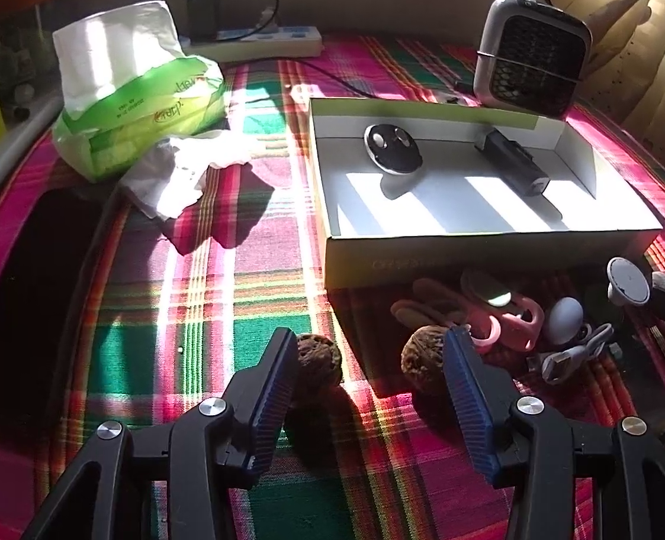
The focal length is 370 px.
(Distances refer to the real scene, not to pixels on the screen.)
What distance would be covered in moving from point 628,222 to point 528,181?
93 millimetres

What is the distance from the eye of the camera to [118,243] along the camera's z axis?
19.3cm

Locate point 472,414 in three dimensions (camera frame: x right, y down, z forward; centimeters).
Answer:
(3.4, 3.7, 8.2)

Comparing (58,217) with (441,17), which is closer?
(58,217)

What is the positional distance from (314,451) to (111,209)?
0.189m

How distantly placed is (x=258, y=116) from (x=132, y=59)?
0.121m

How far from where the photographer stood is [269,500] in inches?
4.68

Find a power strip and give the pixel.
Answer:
(269, 42)

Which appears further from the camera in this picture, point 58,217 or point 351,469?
point 58,217

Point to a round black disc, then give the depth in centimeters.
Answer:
[392,146], 23.9 centimeters

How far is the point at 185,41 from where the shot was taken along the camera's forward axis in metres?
0.374

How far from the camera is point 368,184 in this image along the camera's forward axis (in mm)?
235

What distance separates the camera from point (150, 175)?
219 millimetres

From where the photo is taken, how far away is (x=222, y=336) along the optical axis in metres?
0.163

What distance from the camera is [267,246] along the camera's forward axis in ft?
0.649

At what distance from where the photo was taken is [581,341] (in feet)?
0.521

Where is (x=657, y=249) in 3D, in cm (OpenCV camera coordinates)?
(27.4, -1.2, 21.9)

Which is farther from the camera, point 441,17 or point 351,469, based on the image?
point 441,17

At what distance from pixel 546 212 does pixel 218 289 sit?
0.226 m

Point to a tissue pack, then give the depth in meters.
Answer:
(133, 95), 0.232 meters

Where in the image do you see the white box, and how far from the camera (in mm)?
(488,249), 169 mm
